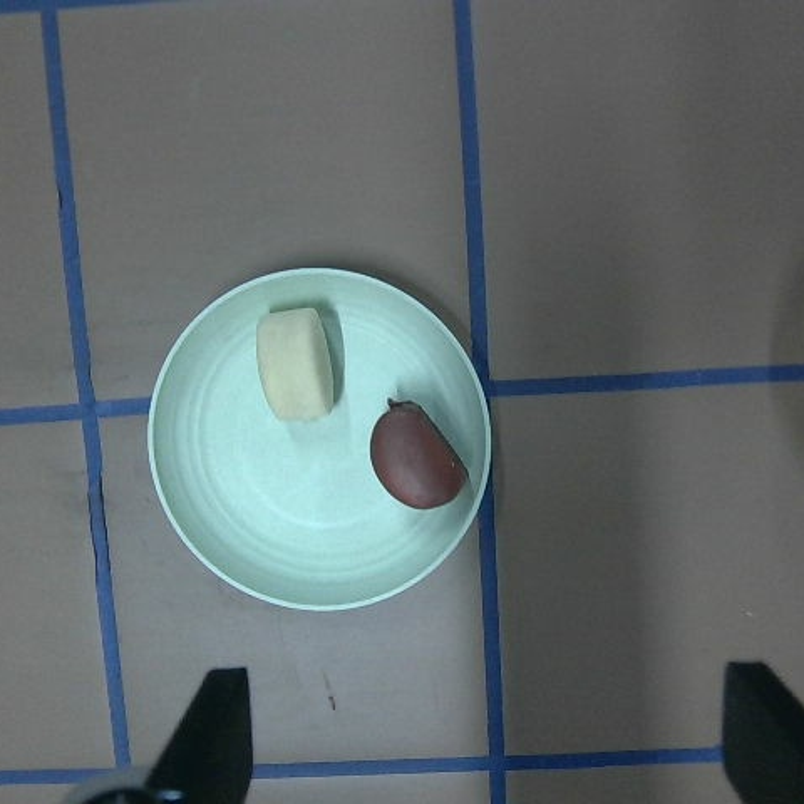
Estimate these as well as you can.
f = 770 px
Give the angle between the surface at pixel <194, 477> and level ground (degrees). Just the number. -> 36
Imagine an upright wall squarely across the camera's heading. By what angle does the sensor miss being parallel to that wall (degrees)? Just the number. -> 83
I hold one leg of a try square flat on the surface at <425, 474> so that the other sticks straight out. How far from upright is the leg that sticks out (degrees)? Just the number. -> 4
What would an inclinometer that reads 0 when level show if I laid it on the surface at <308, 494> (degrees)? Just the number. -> 1
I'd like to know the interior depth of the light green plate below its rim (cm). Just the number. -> 2
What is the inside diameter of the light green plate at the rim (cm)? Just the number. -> 19
